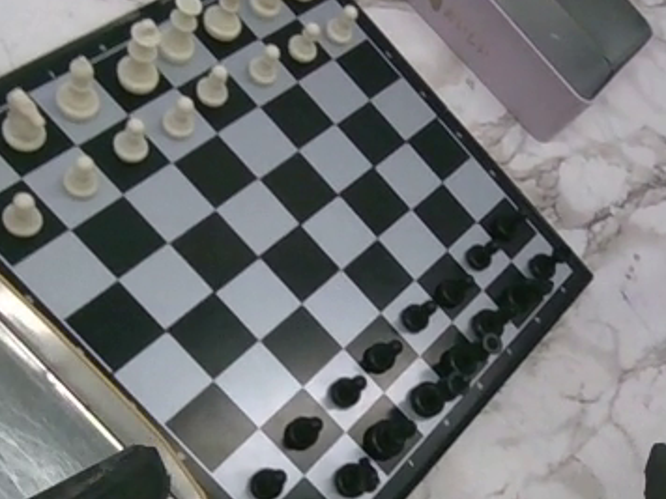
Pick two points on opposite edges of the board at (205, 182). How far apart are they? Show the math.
Physical size ~ 28.3 cm
Endpoints: (70, 43), (456, 440)
Size in the image = sqrt((456 - 70)**2 + (440 - 43)**2) = 554 px
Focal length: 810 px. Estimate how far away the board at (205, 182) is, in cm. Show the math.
Distance from the camera = focal length * physical size / size in the image = 810 * 28.3 / 554 = 41.4 cm
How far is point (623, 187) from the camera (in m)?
0.589
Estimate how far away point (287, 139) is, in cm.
44.6
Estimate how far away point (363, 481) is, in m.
0.395
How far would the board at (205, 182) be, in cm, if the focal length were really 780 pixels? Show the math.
Distance from the camera = focal length * physical size / size in the image = 780 * 28.3 / 554 = 39.8 cm
